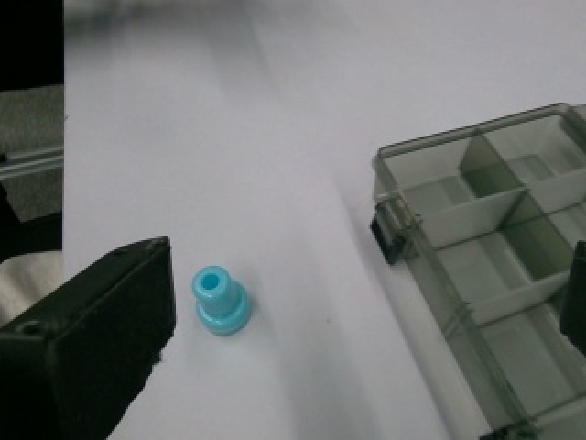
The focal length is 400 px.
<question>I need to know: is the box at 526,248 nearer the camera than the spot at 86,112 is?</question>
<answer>yes</answer>
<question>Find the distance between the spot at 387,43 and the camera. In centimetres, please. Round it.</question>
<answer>35 centimetres</answer>
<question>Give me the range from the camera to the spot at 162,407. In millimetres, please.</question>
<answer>192 millimetres</answer>
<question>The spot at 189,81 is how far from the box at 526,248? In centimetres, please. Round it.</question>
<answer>27 centimetres</answer>
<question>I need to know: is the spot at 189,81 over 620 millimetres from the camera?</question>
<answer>no</answer>
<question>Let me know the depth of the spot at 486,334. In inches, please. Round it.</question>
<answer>8 inches</answer>
